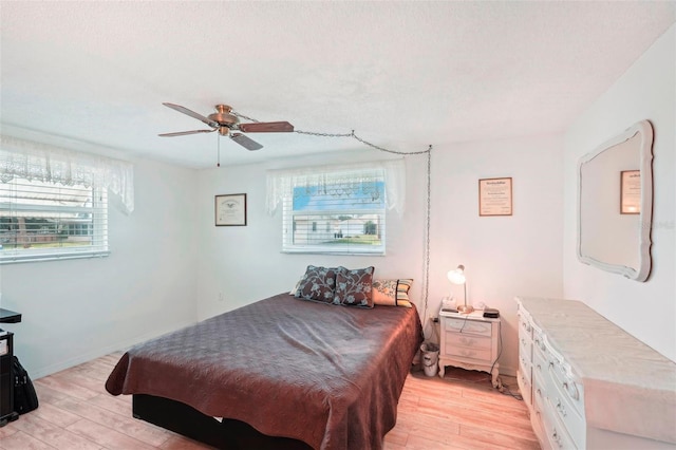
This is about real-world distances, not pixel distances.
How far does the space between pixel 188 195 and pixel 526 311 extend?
4.31m

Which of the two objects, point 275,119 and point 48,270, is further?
point 48,270

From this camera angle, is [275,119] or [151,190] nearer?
[275,119]

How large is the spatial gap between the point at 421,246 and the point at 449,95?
1687mm

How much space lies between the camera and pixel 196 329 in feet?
7.96

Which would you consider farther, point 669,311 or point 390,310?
point 390,310

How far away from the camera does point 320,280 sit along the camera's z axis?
336 cm

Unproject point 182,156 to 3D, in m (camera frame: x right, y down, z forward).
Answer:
(-1.91, -0.84, 3.80)

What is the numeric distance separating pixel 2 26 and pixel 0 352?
2182 mm

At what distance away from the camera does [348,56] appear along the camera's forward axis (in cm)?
160

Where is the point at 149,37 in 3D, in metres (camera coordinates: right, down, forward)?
(-0.89, -0.88, 1.46)

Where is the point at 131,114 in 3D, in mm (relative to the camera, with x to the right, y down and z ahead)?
(-1620, -866, 2426)

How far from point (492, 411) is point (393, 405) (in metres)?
0.93

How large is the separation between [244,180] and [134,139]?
4.67 feet

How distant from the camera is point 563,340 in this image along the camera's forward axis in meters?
1.56

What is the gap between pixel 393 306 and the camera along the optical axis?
3092 mm

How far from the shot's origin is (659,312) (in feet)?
4.62

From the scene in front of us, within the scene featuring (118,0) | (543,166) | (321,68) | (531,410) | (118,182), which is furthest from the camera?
(118,182)

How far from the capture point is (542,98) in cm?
211

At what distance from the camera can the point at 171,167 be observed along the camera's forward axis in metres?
4.21

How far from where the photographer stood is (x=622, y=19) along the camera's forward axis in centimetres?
132

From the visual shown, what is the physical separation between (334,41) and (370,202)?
2.23m

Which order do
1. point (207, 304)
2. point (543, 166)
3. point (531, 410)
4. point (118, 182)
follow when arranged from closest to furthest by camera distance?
1. point (531, 410)
2. point (543, 166)
3. point (118, 182)
4. point (207, 304)
